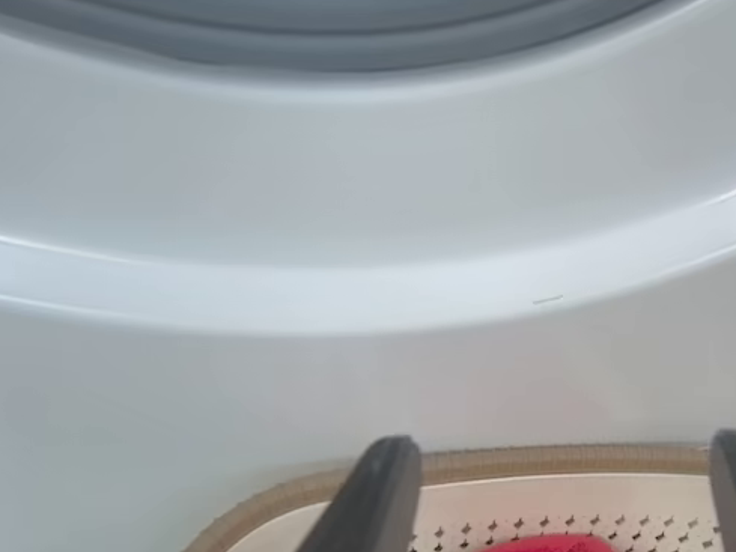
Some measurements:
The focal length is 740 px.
I'm trying to figure out if the spot at (607, 218) or the spot at (653, 480) is closer to the camera. Which? Answer: spot at (607, 218)
Need depth of the spot at (476, 179) from the camera. Measure in centimeters. Answer: 22.5
Compared with the spot at (459, 488), is the spot at (214, 56) farther from the camera? Return a boolean. Answer: false
Is the spot at (330, 32) in front of the spot at (515, 456), as seen from the camera? Return a boolean. Answer: true
What is the Euclidean distance between the spot at (653, 480) and the spot at (476, 179) (centimeters)? Answer: 16.6
How far is the spot at (515, 456) to the spot at (330, 32) (centimeters)? Answer: 17.8
